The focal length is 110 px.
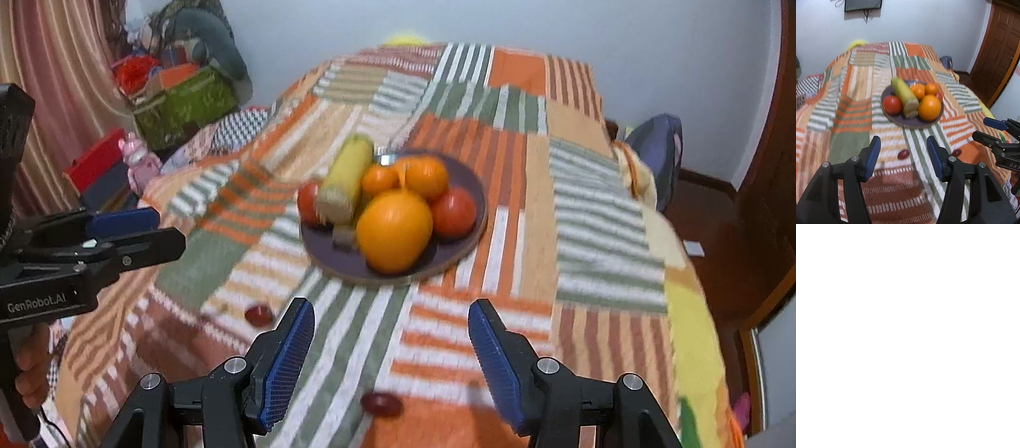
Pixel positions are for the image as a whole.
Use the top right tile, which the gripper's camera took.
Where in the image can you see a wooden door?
[1000, 46]

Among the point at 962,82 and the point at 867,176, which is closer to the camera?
the point at 867,176

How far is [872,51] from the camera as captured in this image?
0.455 metres

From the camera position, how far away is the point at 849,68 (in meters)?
0.359

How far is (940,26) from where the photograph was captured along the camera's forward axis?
109.0 cm

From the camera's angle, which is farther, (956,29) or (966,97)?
(956,29)

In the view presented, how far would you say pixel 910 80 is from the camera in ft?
1.230

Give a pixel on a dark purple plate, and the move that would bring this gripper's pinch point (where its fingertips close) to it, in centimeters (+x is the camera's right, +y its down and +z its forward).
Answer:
[912,123], offset (1.7, -0.4, 14.5)

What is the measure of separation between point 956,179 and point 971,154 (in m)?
0.233

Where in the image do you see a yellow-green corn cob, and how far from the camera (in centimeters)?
(905, 93), 25.3 centimeters

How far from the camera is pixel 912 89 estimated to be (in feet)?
1.004

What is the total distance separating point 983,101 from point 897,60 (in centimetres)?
175.3

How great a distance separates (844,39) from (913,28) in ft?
2.794

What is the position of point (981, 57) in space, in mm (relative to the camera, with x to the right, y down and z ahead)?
(1477, -1062, 1510)

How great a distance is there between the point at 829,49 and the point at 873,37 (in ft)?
1.869

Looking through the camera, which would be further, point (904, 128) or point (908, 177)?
point (904, 128)

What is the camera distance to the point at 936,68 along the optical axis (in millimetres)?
527

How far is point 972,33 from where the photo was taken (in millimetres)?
1255

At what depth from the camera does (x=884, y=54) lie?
18.90 inches

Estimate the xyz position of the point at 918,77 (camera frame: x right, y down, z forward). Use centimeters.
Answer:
(4.7, -14.7, 43.9)

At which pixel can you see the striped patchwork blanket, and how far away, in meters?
[852,107], 0.292 meters
